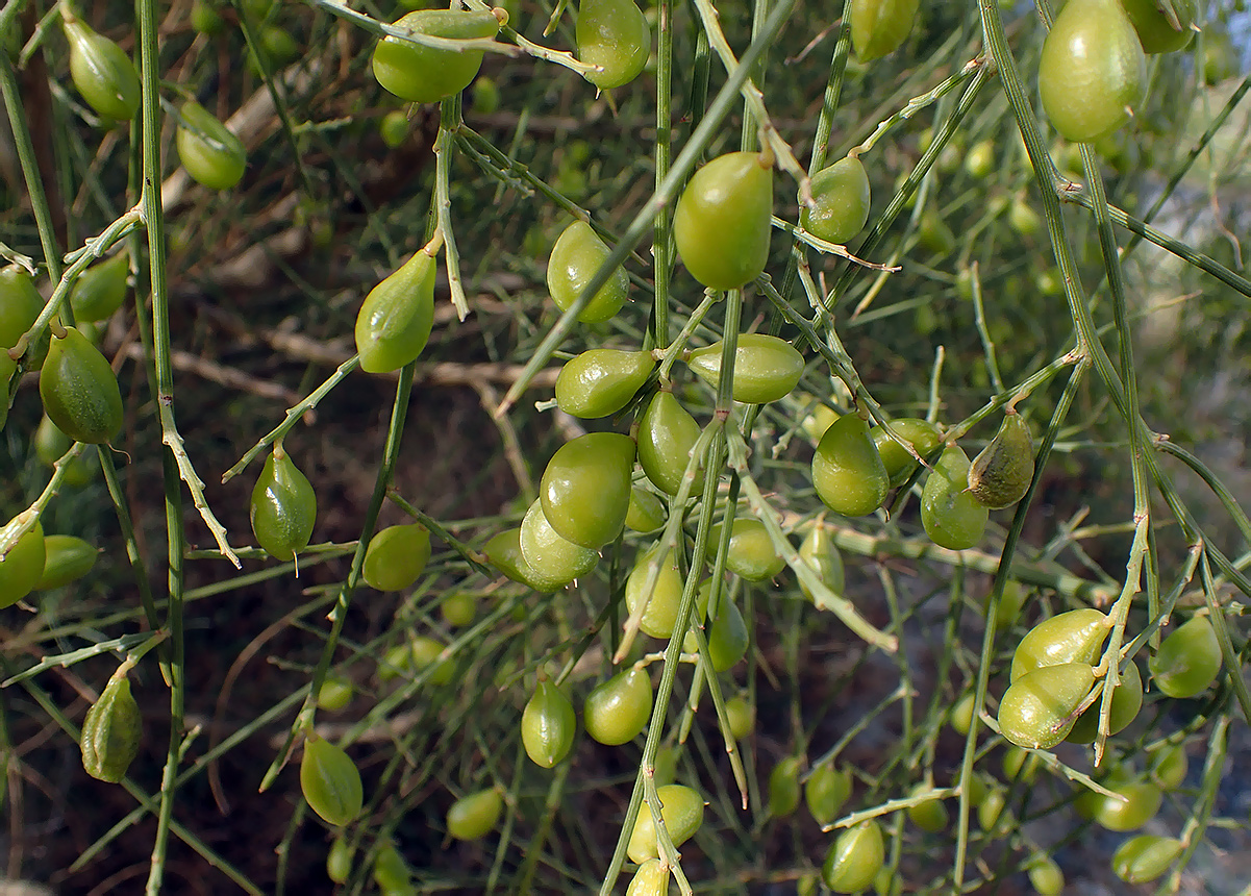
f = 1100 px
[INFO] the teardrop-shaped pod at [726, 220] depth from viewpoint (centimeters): 10.3
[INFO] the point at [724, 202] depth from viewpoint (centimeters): 10.3
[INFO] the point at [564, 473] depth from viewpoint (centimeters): 12.0
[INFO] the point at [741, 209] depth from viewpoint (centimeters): 10.2
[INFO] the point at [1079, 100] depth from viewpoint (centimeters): 11.8
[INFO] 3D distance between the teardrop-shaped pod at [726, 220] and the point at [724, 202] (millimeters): 2
